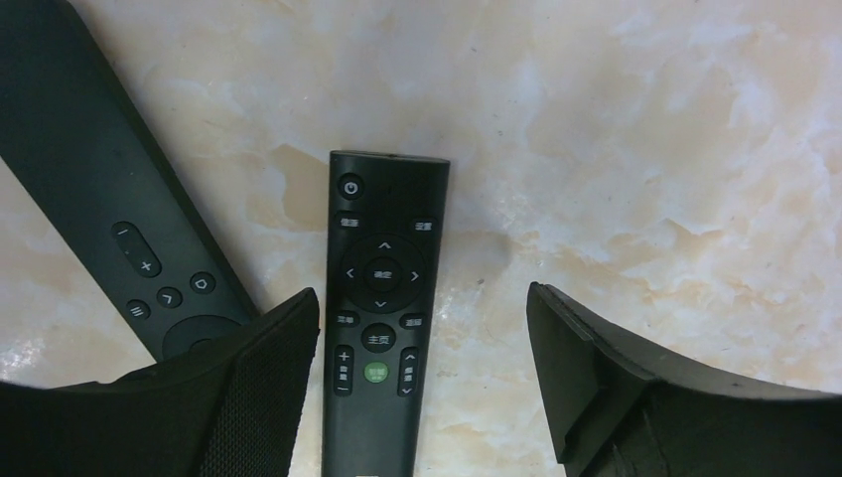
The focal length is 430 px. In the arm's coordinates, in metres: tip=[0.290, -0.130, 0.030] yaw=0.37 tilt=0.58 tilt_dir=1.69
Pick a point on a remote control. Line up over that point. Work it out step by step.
Remote control: pixel (387, 186)
Where the gripper would land: (427, 292)
Offset right in the image ≈ -0.013 m
Offset up in the image ≈ 0.037 m
Image right, in the arm's axes = (cos(yaw), sin(yaw)) = (cos(0.37), sin(0.37)) = (0.932, 0.362)
Image up, in the arm's axes = (-sin(yaw), cos(yaw)) = (-0.362, 0.932)
Move = offset right × image right + offset up × image up = -0.013 × (0.932, 0.362) + 0.037 × (-0.362, 0.932) = (-0.026, 0.030) m
Goal = tip + move = (0.290, -0.130) + (-0.026, 0.030) = (0.264, -0.100) m
Length of the move = √((-0.026)² + 0.030²) = 0.040 m
Lined up already (within 0.02 m)? 0.040 ≥ 0.02, so no
